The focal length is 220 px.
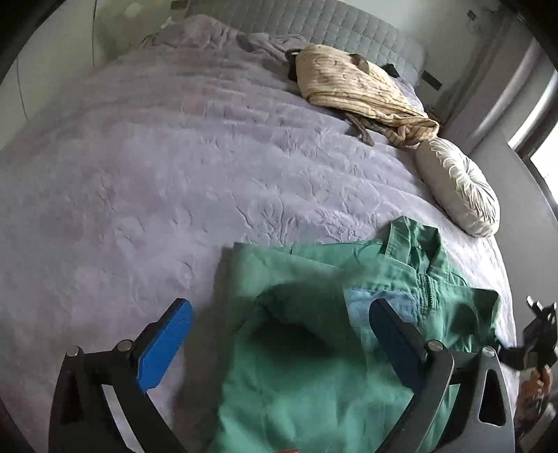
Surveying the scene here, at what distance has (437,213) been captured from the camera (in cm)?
41.7

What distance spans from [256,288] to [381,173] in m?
0.364

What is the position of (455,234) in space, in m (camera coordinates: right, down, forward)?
(0.429, -0.007, 0.404)

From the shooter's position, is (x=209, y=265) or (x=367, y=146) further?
(x=367, y=146)

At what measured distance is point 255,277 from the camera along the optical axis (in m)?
0.198

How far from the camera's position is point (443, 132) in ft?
3.935

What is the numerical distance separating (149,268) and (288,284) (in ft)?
0.426

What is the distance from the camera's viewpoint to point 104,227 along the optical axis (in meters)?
0.167

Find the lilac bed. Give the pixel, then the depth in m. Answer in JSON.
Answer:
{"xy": [140, 181], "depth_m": 0.208}

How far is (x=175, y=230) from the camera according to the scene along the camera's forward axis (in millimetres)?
201

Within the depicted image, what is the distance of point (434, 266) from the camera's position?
280 millimetres

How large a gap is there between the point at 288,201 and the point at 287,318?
0.150 m

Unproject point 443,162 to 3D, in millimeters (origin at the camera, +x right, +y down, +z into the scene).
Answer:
(425, -196, 424)

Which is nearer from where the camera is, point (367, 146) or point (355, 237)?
point (355, 237)

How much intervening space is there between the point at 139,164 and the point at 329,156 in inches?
12.27

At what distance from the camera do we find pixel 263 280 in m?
0.198

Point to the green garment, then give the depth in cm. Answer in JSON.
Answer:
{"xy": [306, 348], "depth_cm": 16.9}

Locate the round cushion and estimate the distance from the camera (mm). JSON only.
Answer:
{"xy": [460, 188], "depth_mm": 394}

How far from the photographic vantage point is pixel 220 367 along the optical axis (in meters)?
0.153

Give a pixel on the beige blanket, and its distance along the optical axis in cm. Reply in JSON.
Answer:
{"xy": [356, 90], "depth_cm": 47.9}

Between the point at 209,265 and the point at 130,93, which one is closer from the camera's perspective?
the point at 209,265
